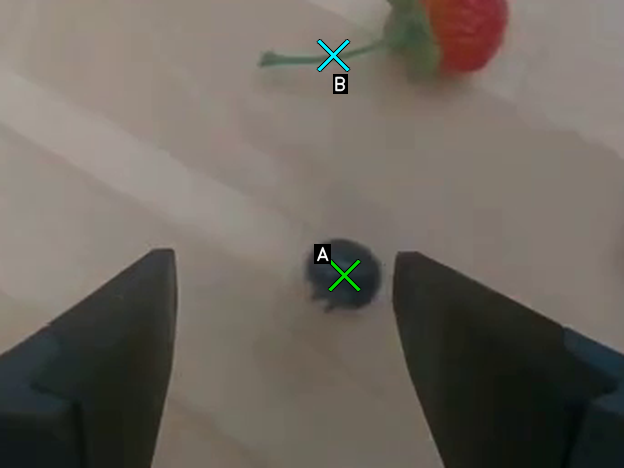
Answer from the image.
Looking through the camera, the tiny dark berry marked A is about 0.122 m away.
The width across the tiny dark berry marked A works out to 0.016 m.
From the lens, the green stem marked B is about 0.137 m away.
